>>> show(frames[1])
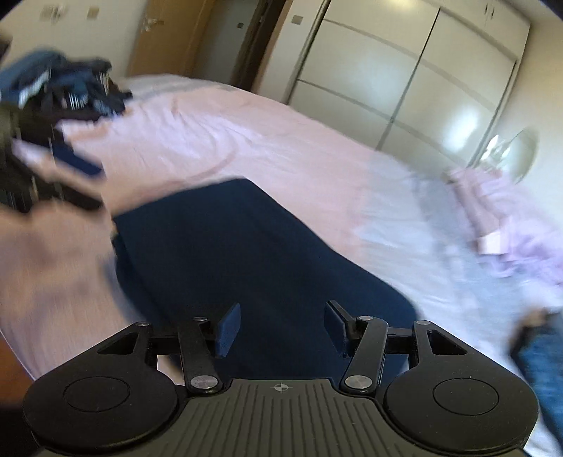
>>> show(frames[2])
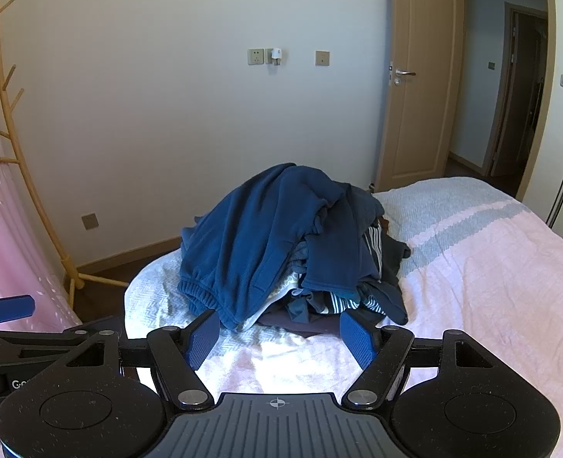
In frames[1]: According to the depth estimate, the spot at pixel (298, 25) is 1.50 metres from the camera.
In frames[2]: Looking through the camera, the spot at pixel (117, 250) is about 1.50 metres away.
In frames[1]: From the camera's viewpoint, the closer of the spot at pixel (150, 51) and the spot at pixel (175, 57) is the spot at pixel (150, 51).
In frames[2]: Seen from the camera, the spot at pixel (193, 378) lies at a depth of 0.06 metres.
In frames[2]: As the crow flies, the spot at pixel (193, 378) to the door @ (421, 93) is 2.17 metres.
